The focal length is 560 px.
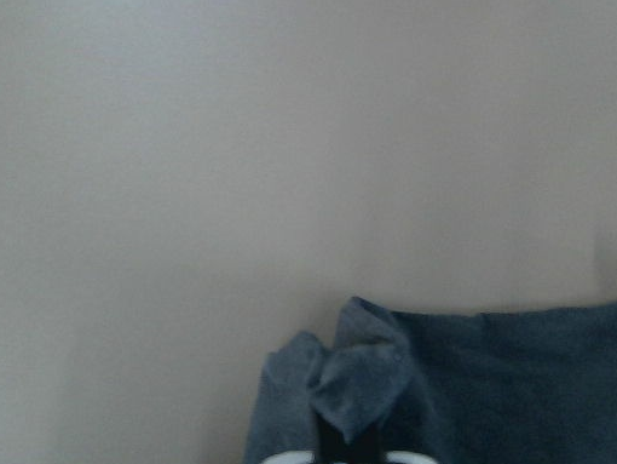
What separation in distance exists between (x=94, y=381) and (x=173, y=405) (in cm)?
2.8

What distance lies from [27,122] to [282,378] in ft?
0.45

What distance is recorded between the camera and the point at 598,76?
1.088ft

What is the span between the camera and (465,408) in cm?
22.9

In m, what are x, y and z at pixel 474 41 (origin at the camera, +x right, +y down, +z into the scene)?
(0.090, -0.103, 0.306)

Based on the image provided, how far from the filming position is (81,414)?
18.6 cm

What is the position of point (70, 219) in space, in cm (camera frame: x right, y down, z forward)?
(-8.7, -0.4, 20.4)

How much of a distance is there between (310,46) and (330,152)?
5.6 centimetres

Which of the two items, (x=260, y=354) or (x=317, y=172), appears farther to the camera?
(x=317, y=172)

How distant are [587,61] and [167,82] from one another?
0.25 metres

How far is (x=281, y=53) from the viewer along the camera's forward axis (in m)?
0.26

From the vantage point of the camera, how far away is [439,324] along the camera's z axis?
239 mm

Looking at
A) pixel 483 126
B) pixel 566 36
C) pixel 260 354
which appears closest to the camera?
pixel 260 354

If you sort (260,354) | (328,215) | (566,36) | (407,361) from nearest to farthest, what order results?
(407,361) < (260,354) < (328,215) < (566,36)

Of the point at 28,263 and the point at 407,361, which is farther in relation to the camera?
the point at 28,263

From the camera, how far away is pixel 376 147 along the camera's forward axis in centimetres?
26.0

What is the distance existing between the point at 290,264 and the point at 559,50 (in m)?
0.22

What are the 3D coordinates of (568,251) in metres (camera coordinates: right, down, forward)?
(0.127, 0.009, 0.279)

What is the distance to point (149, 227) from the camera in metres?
0.21

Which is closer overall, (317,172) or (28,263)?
(28,263)

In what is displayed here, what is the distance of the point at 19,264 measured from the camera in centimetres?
19.5

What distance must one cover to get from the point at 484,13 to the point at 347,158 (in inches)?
5.36

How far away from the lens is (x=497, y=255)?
0.26 m
